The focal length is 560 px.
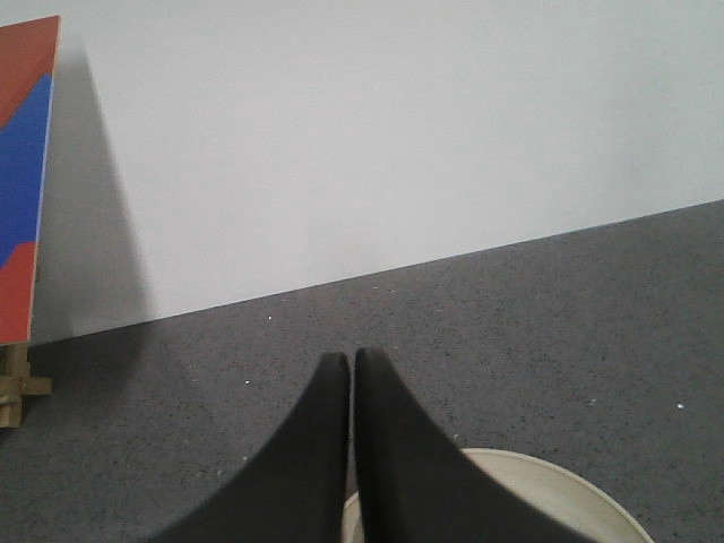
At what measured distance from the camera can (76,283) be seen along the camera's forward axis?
0.665 m

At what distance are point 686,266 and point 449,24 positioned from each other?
33.6 centimetres

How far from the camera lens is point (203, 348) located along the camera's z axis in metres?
0.608

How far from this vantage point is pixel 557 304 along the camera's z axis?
0.551 m

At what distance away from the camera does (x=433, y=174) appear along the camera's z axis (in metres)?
0.633

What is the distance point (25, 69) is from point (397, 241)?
1.335ft

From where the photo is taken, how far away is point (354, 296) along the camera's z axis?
0.642m

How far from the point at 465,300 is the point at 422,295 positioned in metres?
0.048

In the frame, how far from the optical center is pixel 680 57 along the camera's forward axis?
23.40 inches

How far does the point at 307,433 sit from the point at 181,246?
603 millimetres

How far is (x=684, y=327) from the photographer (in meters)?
0.484

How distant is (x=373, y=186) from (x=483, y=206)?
0.430ft

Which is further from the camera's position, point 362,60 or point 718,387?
point 362,60

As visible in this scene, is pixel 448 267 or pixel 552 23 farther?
pixel 448 267

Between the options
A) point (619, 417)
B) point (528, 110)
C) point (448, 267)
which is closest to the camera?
point (619, 417)

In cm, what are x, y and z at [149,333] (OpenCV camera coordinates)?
(-22.9, 10.2, 66.1)

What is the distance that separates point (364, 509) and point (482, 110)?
1.876 ft

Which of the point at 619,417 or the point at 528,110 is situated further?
the point at 528,110

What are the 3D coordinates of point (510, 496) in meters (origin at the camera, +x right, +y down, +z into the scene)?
(0.019, 0.028, 0.064)

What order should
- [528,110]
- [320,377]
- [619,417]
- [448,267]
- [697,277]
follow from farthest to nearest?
[448,267] → [528,110] → [697,277] → [619,417] → [320,377]

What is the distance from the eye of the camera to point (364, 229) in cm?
65.7

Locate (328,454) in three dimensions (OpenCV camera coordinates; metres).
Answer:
(-0.002, 0.028, 0.075)

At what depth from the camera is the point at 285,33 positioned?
562mm
